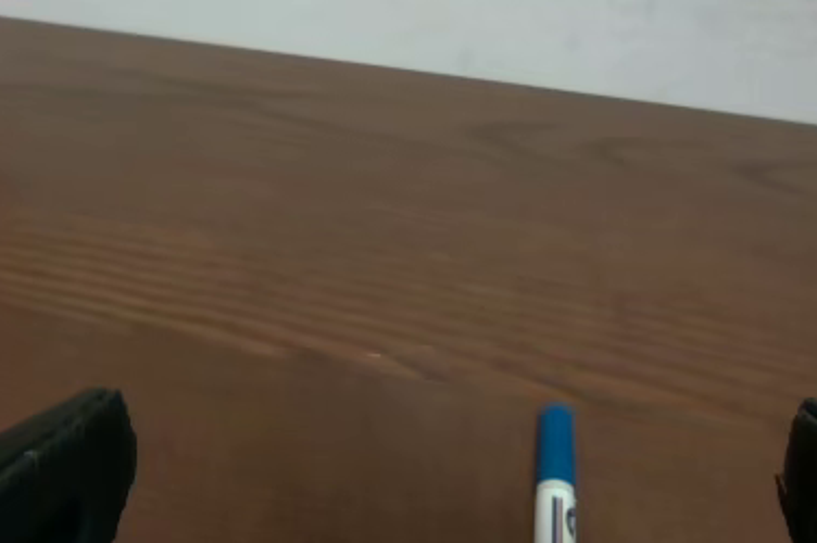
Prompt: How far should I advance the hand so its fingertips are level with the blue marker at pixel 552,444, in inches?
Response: 5.3

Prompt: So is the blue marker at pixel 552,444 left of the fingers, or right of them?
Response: right

